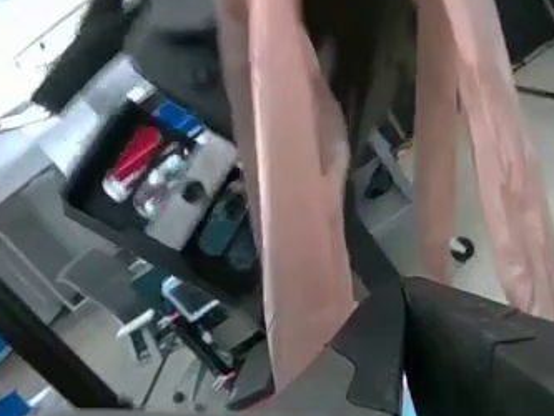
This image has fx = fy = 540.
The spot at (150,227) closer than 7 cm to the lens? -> no
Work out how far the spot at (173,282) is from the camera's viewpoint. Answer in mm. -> ~2641 mm
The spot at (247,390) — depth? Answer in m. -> ~2.177 m
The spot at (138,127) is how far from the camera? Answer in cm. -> ~14.8 cm
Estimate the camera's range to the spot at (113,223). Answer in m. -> ~0.146 m
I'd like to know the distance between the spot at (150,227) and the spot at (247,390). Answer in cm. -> ~215.5 cm
